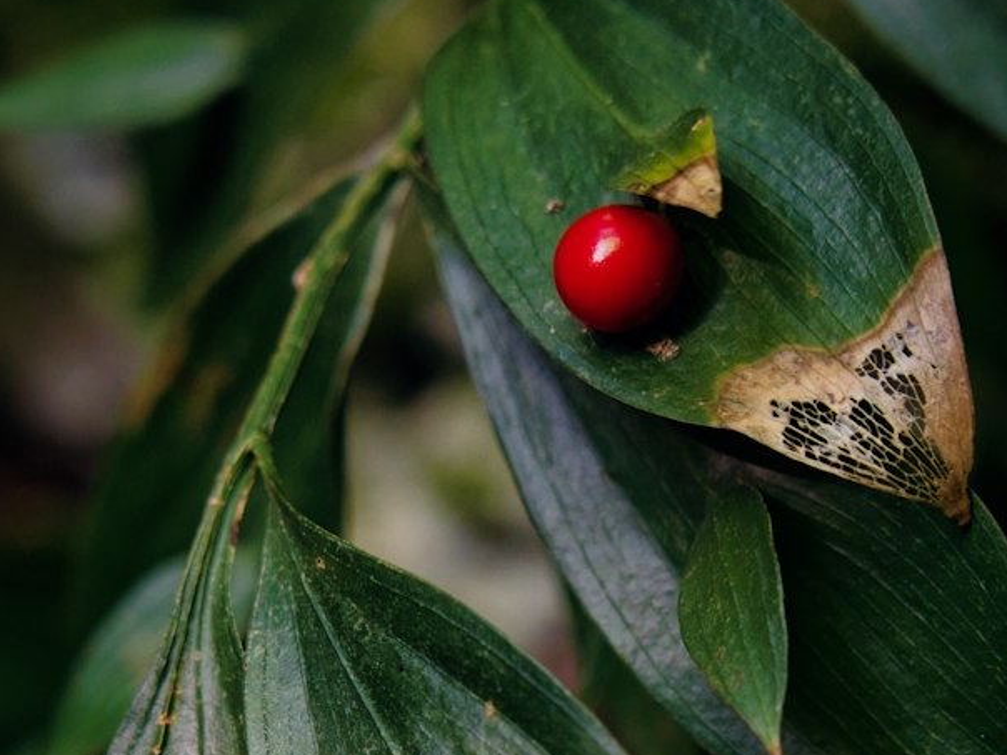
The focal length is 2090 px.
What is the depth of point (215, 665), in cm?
17.9
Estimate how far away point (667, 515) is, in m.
0.180
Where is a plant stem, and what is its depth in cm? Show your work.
Pixel: (320, 289)
Endpoints: (215, 502), (412, 110)
Apparent size = √((412 - 215)² + (502 - 110)²) = 439 px
Real size ≈ 4.2 cm
Distance = focal length × real size / apparent size = 2090 × 4.2 / 439 = 20.0 cm
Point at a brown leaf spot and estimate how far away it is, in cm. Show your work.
Pixel: (871, 400)
Endpoints: (707, 414), (971, 392)
Apparent size = √((971 - 707)² + (414 - 392)²) = 265 px
Real size ≈ 2.1 cm
Distance = focal length × real size / apparent size = 2090 × 2.1 / 265 = 16.6 cm
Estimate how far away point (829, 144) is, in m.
0.172
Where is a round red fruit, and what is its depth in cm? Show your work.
Pixel: (619, 267)
Endpoints: (561, 295), (677, 237)
Apparent size = √((677 - 561)² + (295 - 237)²) = 130 px
Real size ≈ 1.0 cm
Distance = focal length × real size / apparent size = 2090 × 1.0 / 130 = 16.1 cm
